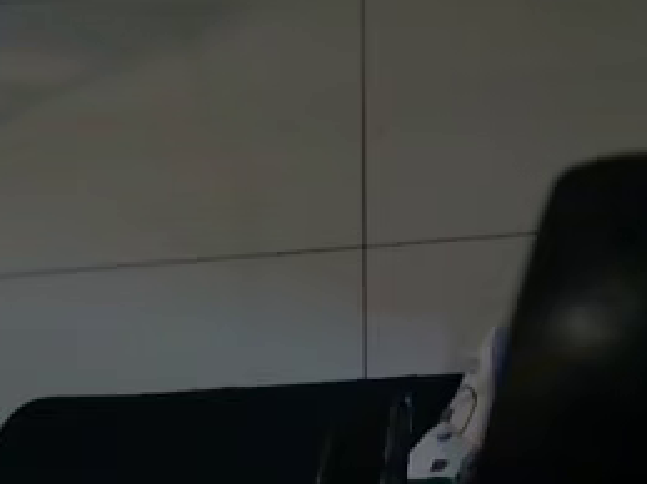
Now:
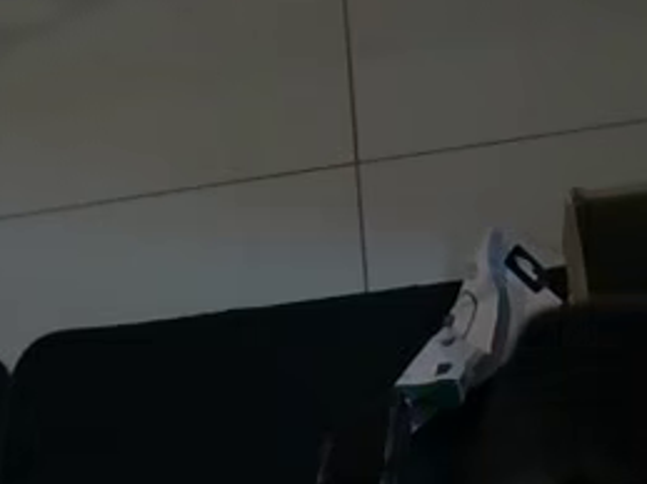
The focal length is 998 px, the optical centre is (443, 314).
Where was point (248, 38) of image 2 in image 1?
[265, 114]
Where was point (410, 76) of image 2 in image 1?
[424, 163]
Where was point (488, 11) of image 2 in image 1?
[505, 104]
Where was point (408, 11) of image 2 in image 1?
[426, 98]
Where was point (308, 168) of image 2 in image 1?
[315, 248]
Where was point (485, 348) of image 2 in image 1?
[480, 444]
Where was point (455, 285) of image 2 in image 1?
[456, 378]
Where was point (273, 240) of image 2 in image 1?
[274, 319]
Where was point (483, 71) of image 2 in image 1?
[496, 163]
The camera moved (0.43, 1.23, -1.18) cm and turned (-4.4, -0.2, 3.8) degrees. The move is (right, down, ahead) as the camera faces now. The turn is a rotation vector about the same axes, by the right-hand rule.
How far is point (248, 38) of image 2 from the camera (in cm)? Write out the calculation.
Same point in image 1: (265, 114)
Lens distortion: small
Corrected for the turn = (265, 114) rotated by (4.4, 0.2, -3.8) degrees = (250, 46)
Parallax in y = 46 - 38 = 8 px, too small to triangulate
Depth ≈ 104.8 cm
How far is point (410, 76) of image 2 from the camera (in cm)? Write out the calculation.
Same point in image 1: (424, 163)
Lens distortion: small
Corrected for the turn = (424, 163) rotated by (4.4, 0.2, -3.8) degrees = (415, 85)
Parallax in y = 85 - 76 = 9 px, too small to triangulate
Depth ≈ 98.6 cm
